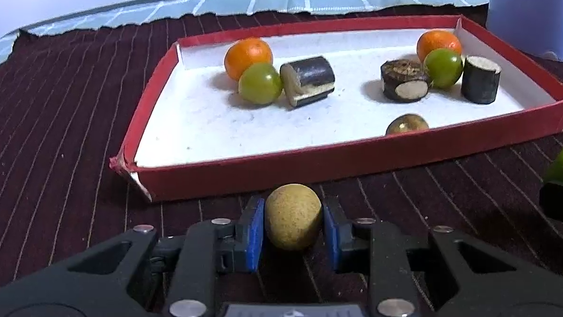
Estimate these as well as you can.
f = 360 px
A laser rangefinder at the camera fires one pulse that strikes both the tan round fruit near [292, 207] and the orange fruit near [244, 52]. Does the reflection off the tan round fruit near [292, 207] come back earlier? yes
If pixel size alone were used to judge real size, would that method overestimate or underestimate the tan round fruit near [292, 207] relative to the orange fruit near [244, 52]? overestimate
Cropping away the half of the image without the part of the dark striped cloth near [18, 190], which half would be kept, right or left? left
